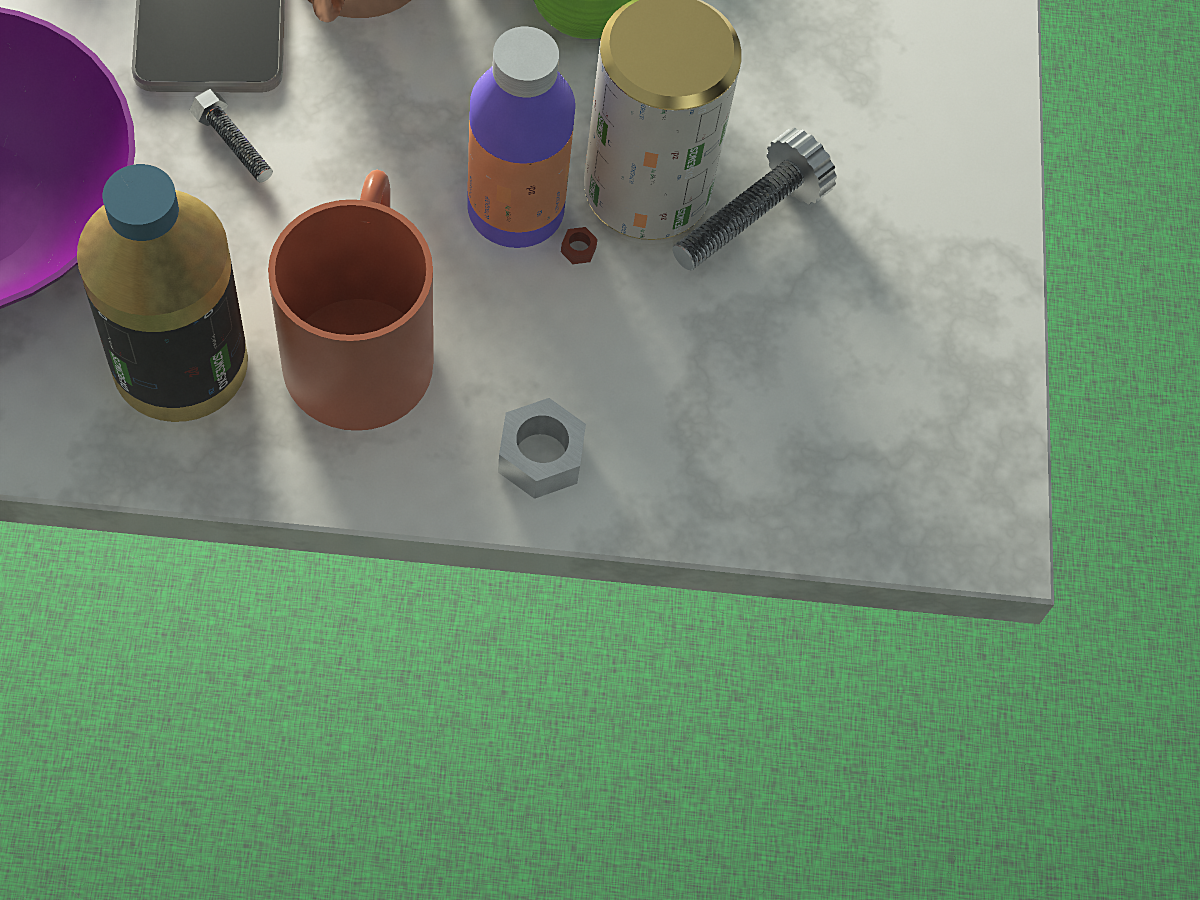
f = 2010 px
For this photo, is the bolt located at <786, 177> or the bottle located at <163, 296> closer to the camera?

bottle

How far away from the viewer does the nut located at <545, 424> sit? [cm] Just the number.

96.3

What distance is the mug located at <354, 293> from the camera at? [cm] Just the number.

98.8

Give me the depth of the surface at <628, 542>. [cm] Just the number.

95.2

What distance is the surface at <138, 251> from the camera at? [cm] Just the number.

85.2

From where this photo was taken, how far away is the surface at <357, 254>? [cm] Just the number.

95.5

